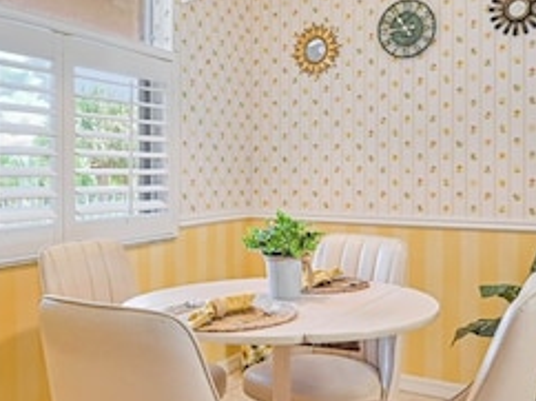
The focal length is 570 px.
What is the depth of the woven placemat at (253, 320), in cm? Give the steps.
Opposite edges: (198, 326), (297, 313)
Real size ~ 27.2 cm
Size in pixels = sqrt((297 - 198)**2 + (326 - 313)**2) = 100 px
Depth = focal length * real size / size in pixels = 570 * 27.2 / 100 = 155.0 cm
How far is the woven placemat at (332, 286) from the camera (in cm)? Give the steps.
Opposite edges: (304, 288), (368, 283)
Real size ~ 22.8 cm
Size in pixels = sqrt((368 - 304)**2 + (288 - 283)**2) = 64 px
Depth = focal length * real size / size in pixels = 570 * 22.8 / 64 = 203.1 cm
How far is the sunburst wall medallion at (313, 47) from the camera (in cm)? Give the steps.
Opposite edges: (316, 24), (316, 75)
Real size ~ 31.2 cm
Size in pixels = 75 - 24 = 51 px
Depth = focal length * real size / size in pixels = 570 * 31.2 / 51 = 348.7 cm
